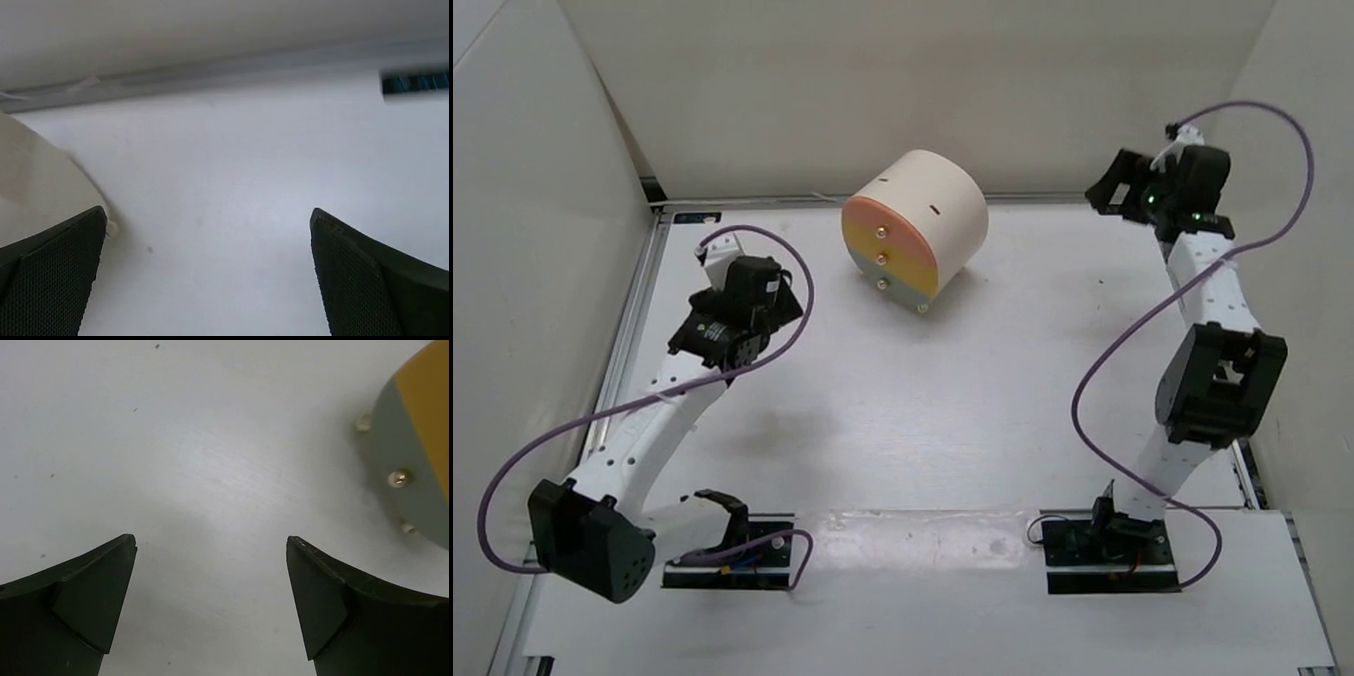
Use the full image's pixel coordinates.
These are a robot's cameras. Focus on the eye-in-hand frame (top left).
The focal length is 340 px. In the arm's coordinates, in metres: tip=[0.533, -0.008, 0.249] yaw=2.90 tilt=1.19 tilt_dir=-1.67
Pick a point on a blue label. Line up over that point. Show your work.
Blue label: at (440, 79)
Spot straight below the gripper: (293, 252)
Gap right in the image ≈ 0.164 m
Gap up in the image ≈ 0.175 m
Image right, in the arm's axes = (cos(yaw), sin(yaw)) = (cos(2.90), sin(2.90)) = (-0.971, 0.239)
Image up, in the arm's axes = (-sin(yaw), cos(yaw)) = (-0.239, -0.971)
Move = gap right × image right + gap up × image up = 0.164 × (-0.971, 0.239) + 0.175 × (-0.239, -0.971) = (-0.201, -0.131) m
Goal = tip + move = (0.533, -0.008) + (-0.201, -0.131) = (0.332, -0.139) m
Length of the move = √((-0.201)² + (-0.131)²) = 0.240 m
Already lined up (within 0.02 m)? 0.240 ≥ 0.02, so no
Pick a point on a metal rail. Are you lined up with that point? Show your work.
Metal rail: at (230, 72)
Spot straight below the gripper: (293, 252)
Gap right in the image ≈ -0.069 m
Gap up in the image ≈ 0.232 m
Image right, in the arm's axes = (cos(yaw), sin(yaw)) = (cos(2.90), sin(2.90)) = (-0.971, 0.239)
Image up, in the arm's axes = (-sin(yaw), cos(yaw)) = (-0.239, -0.971)
Move = gap right × image right + gap up × image up = -0.069 × (-0.971, 0.239) + 0.232 × (-0.239, -0.971) = (0.012, -0.242) m
Goal = tip + move = (0.533, -0.008) + (0.012, -0.242) = (0.545, -0.250) m
Length of the move = √(0.012² + (-0.242)²) = 0.242 m
Lined up (within 0.02 m)? 0.242 ≥ 0.02, so no
